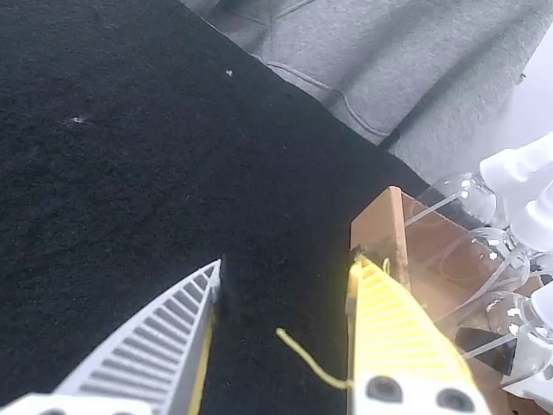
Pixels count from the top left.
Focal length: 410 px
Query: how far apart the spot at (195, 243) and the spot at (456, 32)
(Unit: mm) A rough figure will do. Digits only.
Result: 520
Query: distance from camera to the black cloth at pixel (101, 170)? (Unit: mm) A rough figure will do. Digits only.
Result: 253
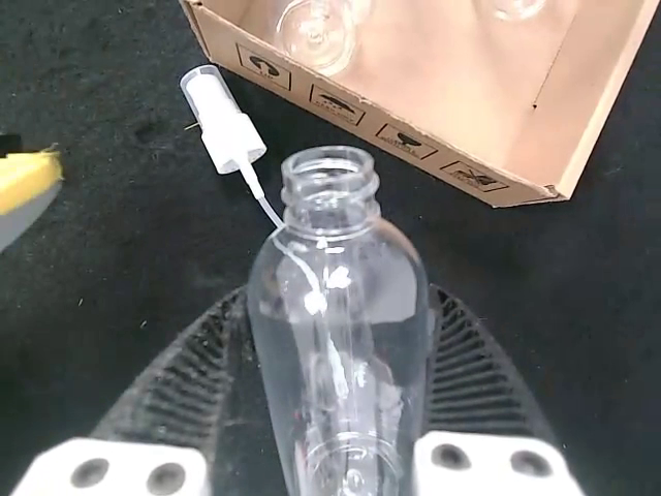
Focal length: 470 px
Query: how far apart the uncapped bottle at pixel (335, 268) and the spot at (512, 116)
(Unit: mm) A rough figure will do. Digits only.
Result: 161
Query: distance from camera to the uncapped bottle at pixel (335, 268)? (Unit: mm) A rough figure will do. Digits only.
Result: 109
